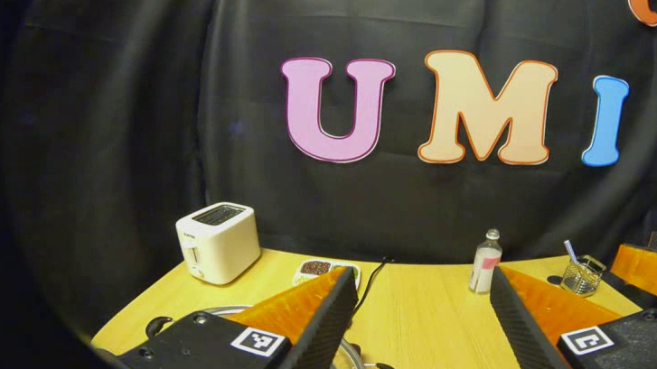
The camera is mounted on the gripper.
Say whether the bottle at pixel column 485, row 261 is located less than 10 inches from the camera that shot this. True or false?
false
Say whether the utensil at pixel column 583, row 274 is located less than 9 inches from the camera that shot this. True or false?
false
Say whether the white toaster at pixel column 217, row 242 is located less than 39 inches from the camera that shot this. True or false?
true
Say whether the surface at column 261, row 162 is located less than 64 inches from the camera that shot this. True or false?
true
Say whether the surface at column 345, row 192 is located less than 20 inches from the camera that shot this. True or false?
false
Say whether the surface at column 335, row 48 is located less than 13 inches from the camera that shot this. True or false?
false
